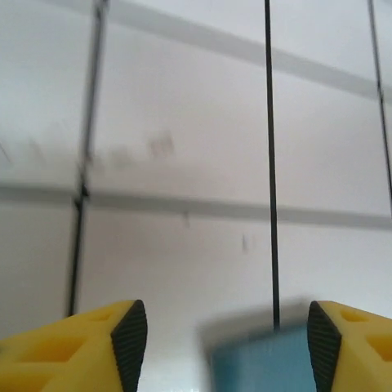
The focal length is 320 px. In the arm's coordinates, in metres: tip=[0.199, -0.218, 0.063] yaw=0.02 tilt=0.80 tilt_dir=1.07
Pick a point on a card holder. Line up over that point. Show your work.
Card holder: at (260, 364)
Where the gripper would land: (164, 297)
Error right in the picture ≈ 0.049 m
Error up in the picture ≈ -0.034 m
Picture right, in the arm's axes = (cos(yaw), sin(yaw)) = (cos(0.02), sin(0.02)) = (1.000, 0.020)
Picture up, in the arm's axes = (-sin(yaw), cos(yaw)) = (-0.020, 1.000)
Move = error right × picture right + error up × picture up = 0.049 × (1.000, 0.020) + (-0.034) × (-0.020, 1.000) = (0.050, -0.033) m
Target = tip + move = (0.199, -0.218) + (0.050, -0.033) = (0.249, -0.251) m
Length of the move = √(0.050² + (-0.033)²) = 0.060 m
Lined up before the move (within 0.02 m)? 0.060 ≥ 0.02, so no
